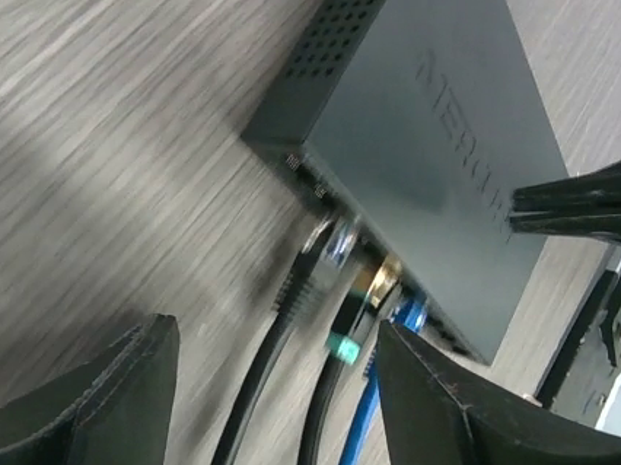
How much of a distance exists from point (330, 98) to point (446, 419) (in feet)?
0.297

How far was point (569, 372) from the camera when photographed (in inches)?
16.37

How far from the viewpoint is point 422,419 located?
3.92 inches

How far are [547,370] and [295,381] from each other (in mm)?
275

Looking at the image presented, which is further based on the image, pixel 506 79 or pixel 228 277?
pixel 506 79

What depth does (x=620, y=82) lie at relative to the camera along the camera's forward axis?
1.259ft

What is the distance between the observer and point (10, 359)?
0.123m

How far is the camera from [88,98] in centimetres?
12.7

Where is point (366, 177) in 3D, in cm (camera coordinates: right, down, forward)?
(1.6, -1.6, 16.6)

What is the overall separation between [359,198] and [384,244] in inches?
0.84

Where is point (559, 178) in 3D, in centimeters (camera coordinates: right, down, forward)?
(11.5, -2.5, 26.9)

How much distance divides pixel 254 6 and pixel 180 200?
57 mm

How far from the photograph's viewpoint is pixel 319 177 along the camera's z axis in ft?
0.507

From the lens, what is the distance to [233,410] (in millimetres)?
163

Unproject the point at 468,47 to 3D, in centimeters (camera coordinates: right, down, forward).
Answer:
(5.2, -6.1, 19.4)

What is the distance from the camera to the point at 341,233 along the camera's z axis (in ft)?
0.578

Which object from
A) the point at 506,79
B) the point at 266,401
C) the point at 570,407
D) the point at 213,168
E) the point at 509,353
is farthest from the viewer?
the point at 570,407

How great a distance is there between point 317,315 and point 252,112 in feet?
0.243

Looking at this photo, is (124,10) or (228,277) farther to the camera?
(228,277)

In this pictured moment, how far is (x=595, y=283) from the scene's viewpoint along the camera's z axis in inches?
16.77

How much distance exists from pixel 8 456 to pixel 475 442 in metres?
0.056

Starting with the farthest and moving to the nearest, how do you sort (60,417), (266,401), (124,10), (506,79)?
(506,79) → (266,401) → (124,10) → (60,417)

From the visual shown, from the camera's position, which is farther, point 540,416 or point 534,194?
point 534,194
